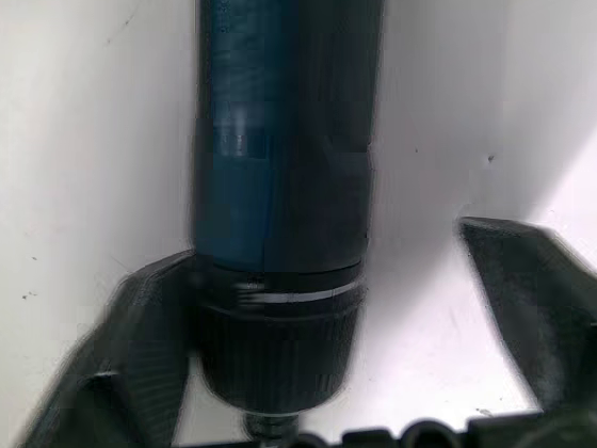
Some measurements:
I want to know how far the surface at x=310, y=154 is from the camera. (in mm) 73 mm
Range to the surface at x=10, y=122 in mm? 118 mm
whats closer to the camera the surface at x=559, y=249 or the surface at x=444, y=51 The surface at x=559, y=249
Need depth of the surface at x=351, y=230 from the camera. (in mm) 80 mm
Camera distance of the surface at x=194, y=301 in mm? 85 mm
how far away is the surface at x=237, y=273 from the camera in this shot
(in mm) 78 mm
